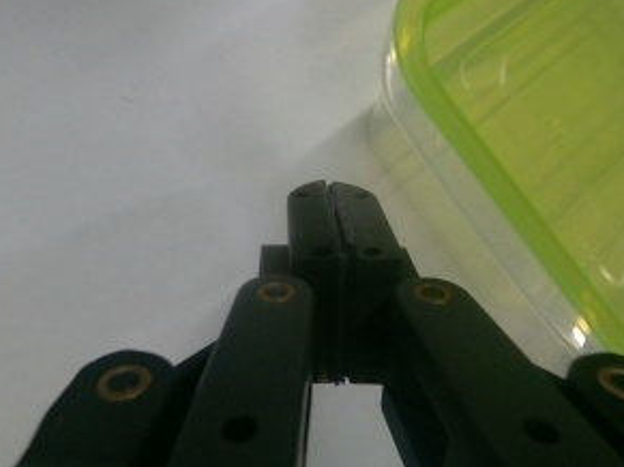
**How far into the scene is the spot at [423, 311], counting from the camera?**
0.073 metres

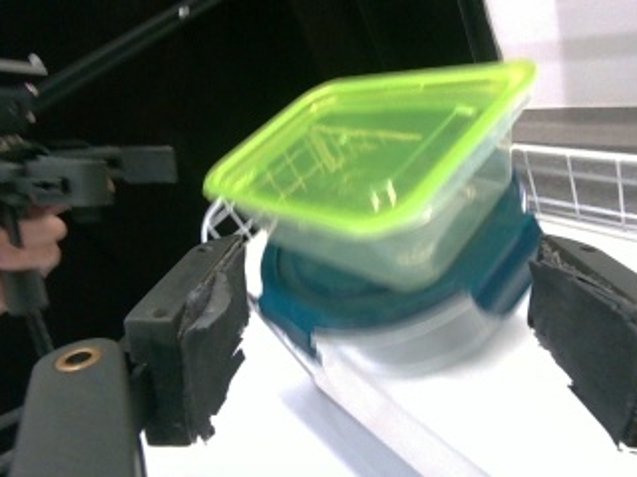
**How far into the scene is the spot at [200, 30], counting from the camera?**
1.132 metres

